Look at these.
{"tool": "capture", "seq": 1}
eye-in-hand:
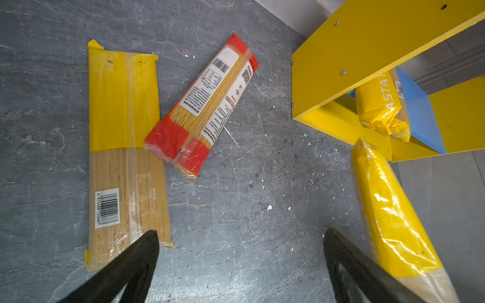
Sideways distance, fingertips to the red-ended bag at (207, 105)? Left 5.7 cm
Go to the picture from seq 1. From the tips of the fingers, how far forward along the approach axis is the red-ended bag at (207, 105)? Around 23.1 cm
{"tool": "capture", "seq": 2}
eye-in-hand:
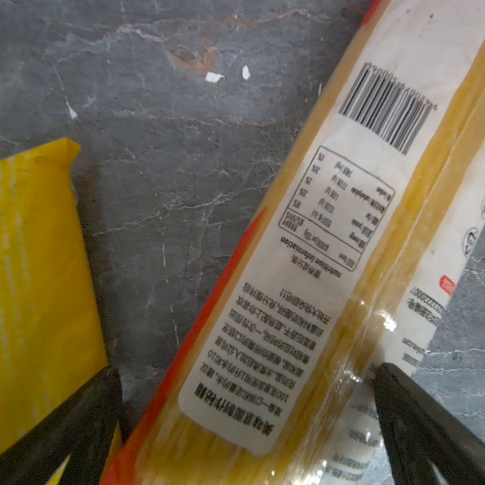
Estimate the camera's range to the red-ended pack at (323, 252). Around 9.0 cm
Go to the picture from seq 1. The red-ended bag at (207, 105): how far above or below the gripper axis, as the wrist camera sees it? Up 1.1 cm
